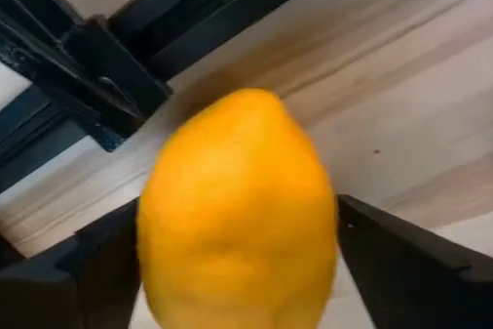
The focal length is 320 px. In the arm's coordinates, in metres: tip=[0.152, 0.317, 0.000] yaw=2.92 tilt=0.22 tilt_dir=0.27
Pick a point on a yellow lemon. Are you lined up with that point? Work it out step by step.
Yellow lemon: pixel (237, 212)
Where the gripper would land: (248, 210)
Offset right in the picture ≈ 0.000 m
Offset up in the picture ≈ 0.026 m
Picture right, in the arm's axes = (cos(yaw), sin(yaw)) = (cos(2.92), sin(2.92)) = (-0.976, 0.220)
Picture up, in the arm's axes = (-sin(yaw), cos(yaw)) = (-0.220, -0.976)
Move = offset right × picture right + offset up × picture up = 0.000 × (-0.976, 0.220) + 0.026 × (-0.220, -0.976) = (-0.006, -0.025) m
Goal = tip + move = (0.152, 0.317) + (-0.006, -0.025) = (0.146, 0.292) m
Distance to move = √((-0.006)² + (-0.025)²) = 0.026 m
Lined up (within 0.02 m)? 0.026 ≥ 0.02, so no
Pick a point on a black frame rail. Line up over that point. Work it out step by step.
Black frame rail: pixel (72, 56)
Where the gripper would land: (248, 210)
Offset right in the picture ≈ -0.038 m
Offset up in the picture ≈ 0.055 m
Picture right, in the arm's axes = (cos(yaw), sin(yaw)) = (cos(2.92), sin(2.92)) = (-0.976, 0.220)
Picture up, in the arm's axes = (-sin(yaw), cos(yaw)) = (-0.220, -0.976)
Move = offset right × picture right + offset up × picture up = -0.038 × (-0.976, 0.220) + 0.055 × (-0.220, -0.976) = (0.025, -0.062) m
Goal = tip + move = (0.152, 0.317) + (0.025, -0.062) = (0.177, 0.255) m
Distance to move = √(0.025² + (-0.062)²) = 0.067 m
Lined up before the move (within 0.02 m)? 0.067 ≥ 0.02, so no
